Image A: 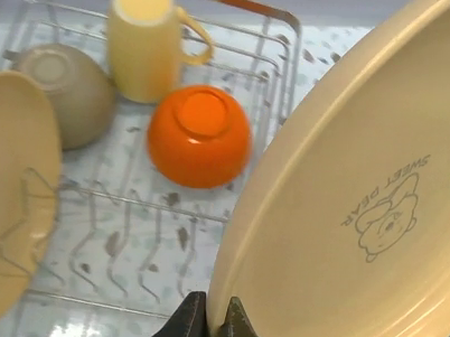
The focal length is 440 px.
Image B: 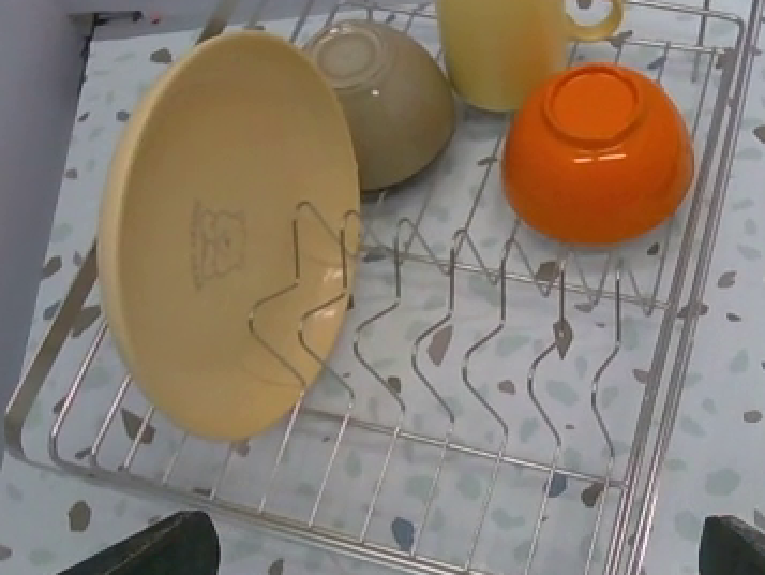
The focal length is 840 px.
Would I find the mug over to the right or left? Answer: Right
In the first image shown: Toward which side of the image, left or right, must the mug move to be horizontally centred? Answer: Right
